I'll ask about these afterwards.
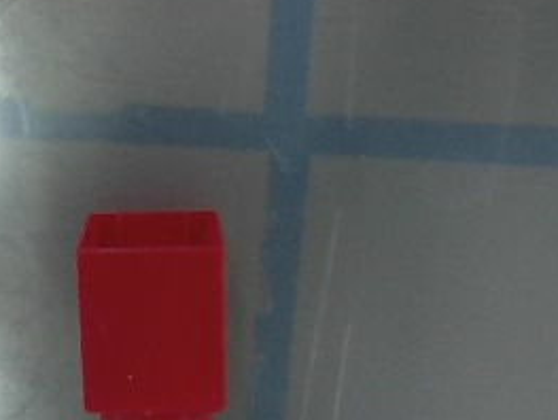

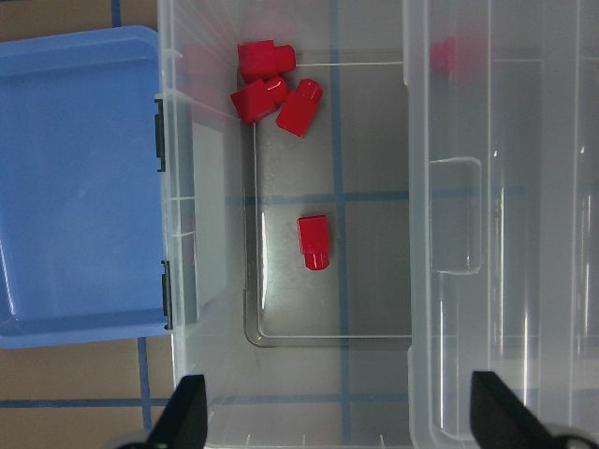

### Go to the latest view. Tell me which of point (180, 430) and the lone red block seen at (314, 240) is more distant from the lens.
The lone red block seen at (314, 240).

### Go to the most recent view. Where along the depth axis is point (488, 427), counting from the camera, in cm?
13.2 centimeters.

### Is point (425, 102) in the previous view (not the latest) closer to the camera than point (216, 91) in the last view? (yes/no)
Yes.

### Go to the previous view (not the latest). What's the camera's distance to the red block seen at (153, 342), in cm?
20.4 centimeters.

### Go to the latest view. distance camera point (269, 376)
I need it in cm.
50.6 centimeters.

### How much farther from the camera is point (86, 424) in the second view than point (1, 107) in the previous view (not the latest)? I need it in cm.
29.8 centimeters.

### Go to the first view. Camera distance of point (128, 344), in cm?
20.3 centimeters.

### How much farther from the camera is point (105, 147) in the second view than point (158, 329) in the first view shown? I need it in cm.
28.3 centimeters.

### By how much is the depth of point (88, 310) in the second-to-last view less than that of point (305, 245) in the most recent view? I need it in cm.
25.3 centimeters.

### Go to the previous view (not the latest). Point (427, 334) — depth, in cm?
25.2 centimeters.

